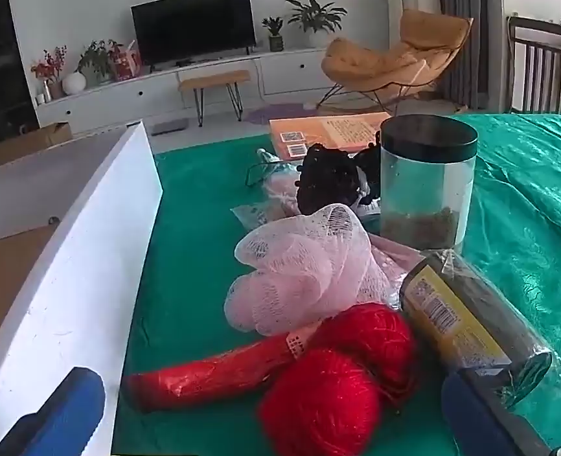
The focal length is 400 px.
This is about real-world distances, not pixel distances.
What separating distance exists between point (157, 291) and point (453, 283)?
0.258 m

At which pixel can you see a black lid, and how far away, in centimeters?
[429, 139], 30.5 centimeters

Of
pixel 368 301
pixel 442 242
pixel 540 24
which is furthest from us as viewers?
pixel 540 24

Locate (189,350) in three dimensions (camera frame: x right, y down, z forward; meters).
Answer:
(-0.070, 0.094, 0.293)

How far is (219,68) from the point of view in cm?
276.5

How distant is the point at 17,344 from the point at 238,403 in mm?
151

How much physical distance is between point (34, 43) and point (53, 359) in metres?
3.374

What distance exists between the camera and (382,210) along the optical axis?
1.185 ft

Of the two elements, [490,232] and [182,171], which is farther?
[182,171]

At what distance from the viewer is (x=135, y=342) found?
304mm

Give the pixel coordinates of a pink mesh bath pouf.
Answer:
(304, 271)

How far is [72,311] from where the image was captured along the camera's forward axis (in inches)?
8.18

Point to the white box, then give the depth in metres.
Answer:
[83,303], 0.226 metres

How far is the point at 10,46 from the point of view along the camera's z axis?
2.450m

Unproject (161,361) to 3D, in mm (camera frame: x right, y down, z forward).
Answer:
(-91, 101, 286)

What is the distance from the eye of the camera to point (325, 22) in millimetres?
2778

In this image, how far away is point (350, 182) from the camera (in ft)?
1.191

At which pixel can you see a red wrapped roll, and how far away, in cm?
(213, 377), 23.9 cm

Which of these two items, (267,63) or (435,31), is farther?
(267,63)

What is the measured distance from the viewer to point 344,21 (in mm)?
2818

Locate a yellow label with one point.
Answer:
(466, 322)

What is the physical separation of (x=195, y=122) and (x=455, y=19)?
189.5 cm
